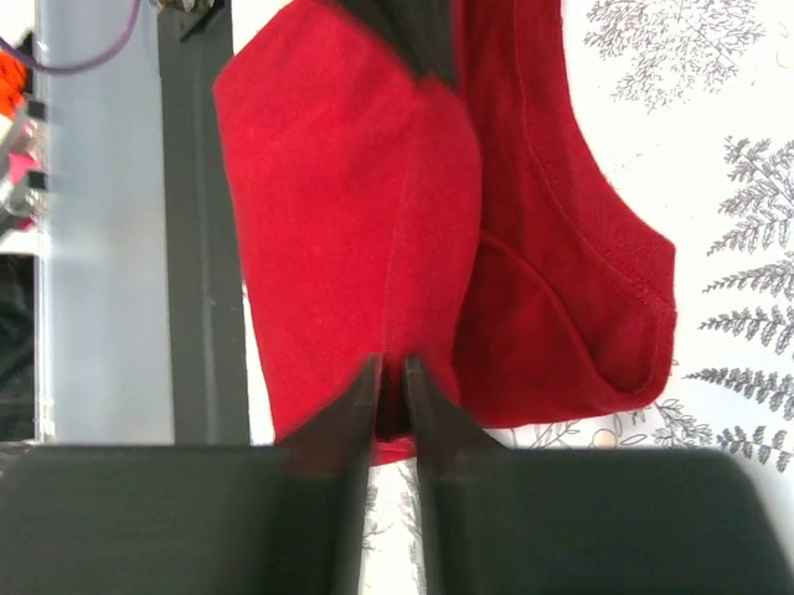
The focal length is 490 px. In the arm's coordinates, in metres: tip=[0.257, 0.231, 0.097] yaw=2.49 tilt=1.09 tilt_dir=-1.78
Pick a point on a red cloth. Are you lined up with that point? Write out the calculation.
Red cloth: pixel (566, 329)
Spot straight below the gripper: (506, 356)
Gap right in the image ≈ 0.027 m
Gap up in the image ≈ 0.011 m
Image right, in the arm's axes = (cos(yaw), sin(yaw)) = (cos(2.49), sin(2.49)) = (-0.795, 0.606)
Image up, in the arm's axes = (-sin(yaw), cos(yaw)) = (-0.606, -0.795)
Move = gap right · image right + gap up · image up = 0.027 · (-0.795, 0.606) + 0.011 · (-0.606, -0.795) = (-0.028, 0.008) m
Target = tip + move = (0.257, 0.231) + (-0.028, 0.008) = (0.229, 0.239) m
Length of the move = √((-0.028)² + 0.008²) = 0.029 m
Lined up (within 0.02 m)? 0.029 ≥ 0.02, so no
